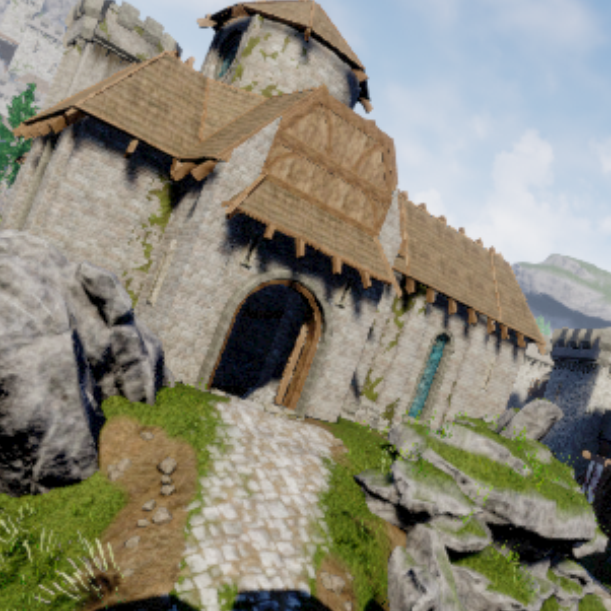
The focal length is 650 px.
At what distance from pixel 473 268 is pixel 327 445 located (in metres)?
13.8

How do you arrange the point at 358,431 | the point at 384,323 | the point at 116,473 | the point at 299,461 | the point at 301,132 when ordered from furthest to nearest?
the point at 384,323
the point at 358,431
the point at 301,132
the point at 299,461
the point at 116,473

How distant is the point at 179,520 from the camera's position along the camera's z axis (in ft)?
41.1

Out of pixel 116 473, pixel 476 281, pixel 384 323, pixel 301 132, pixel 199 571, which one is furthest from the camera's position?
pixel 476 281

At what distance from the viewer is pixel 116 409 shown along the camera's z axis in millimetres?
15535

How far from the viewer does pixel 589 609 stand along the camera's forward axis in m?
22.0

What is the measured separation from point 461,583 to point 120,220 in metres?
13.6

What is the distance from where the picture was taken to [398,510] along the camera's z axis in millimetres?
15294

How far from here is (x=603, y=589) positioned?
28960mm

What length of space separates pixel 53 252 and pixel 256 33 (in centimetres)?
1152

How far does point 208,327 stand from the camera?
18306mm

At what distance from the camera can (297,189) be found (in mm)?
19033

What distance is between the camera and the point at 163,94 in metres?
20.5

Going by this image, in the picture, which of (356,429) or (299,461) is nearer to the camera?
(299,461)

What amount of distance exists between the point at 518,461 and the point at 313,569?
829 cm

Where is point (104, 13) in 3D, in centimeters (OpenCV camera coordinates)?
(-1610, -2409, 5820)

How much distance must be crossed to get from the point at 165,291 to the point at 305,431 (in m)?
5.37

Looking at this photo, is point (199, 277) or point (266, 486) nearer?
point (266, 486)

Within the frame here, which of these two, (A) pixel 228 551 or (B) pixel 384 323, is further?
(B) pixel 384 323

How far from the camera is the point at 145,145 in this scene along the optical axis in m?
19.8

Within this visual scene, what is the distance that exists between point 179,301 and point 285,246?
3432 millimetres

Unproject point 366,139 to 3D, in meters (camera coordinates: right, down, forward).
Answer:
(1.97, -5.07, 20.10)

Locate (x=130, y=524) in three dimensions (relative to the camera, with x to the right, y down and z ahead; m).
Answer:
(-3.17, 4.12, 12.62)
